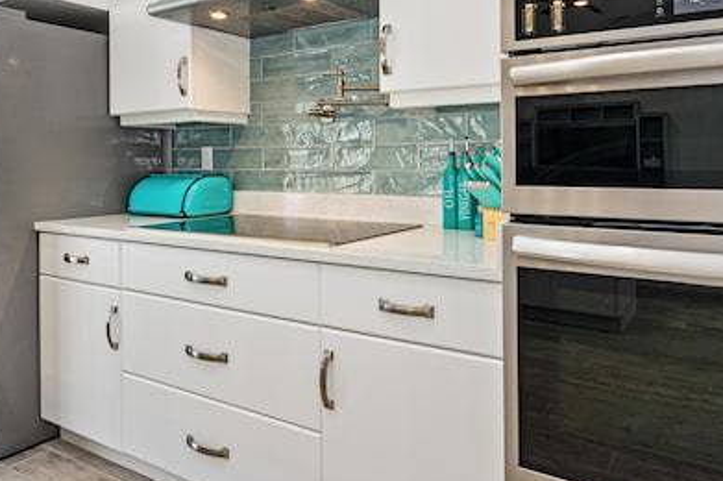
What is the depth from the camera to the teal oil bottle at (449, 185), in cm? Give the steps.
Edge pixels: (450, 151), (450, 230)
True size across the view ≈ 26.6 cm
Apparent size = 230 - 151 = 79 px
Focal length ≈ 570 px
Depth = focal length · true size / apparent size = 570 · 26.6 / 79 = 191.9 cm
